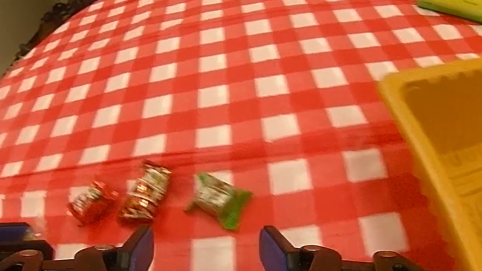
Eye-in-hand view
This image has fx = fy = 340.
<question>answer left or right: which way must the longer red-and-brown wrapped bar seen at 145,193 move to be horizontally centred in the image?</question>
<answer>right</answer>
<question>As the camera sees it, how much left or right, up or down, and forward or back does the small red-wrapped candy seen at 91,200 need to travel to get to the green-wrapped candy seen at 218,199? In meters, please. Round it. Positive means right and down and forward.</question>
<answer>(0.09, -0.01, -0.02)</answer>
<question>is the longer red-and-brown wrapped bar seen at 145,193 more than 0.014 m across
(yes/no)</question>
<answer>yes</answer>
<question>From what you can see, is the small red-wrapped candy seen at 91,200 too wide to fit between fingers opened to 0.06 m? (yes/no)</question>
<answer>no</answer>
